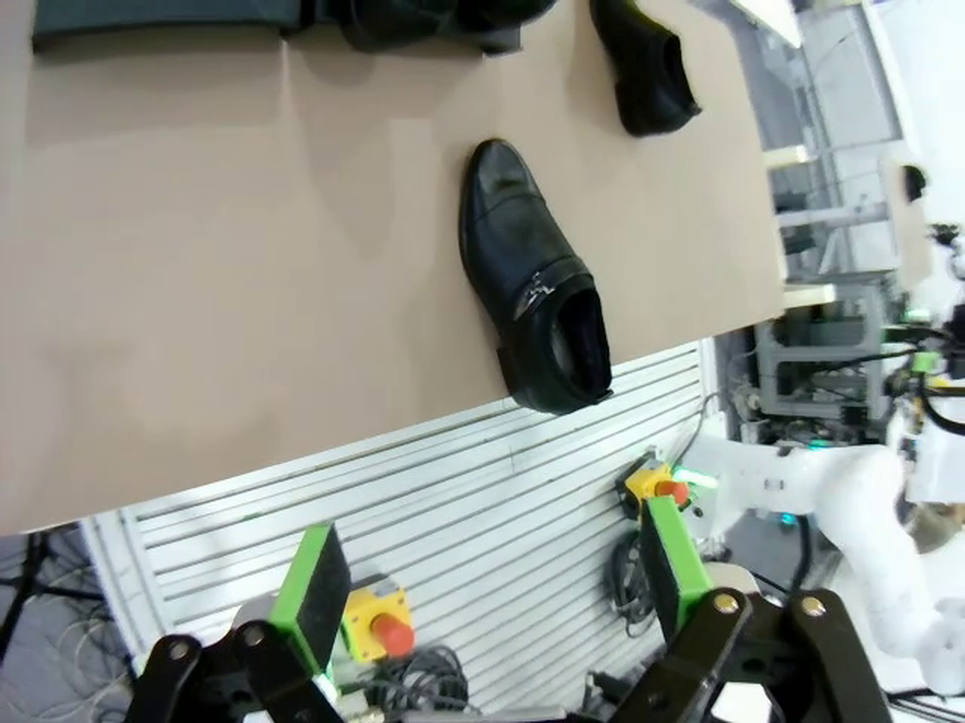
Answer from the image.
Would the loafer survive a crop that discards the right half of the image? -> No
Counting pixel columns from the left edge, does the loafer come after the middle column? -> Yes
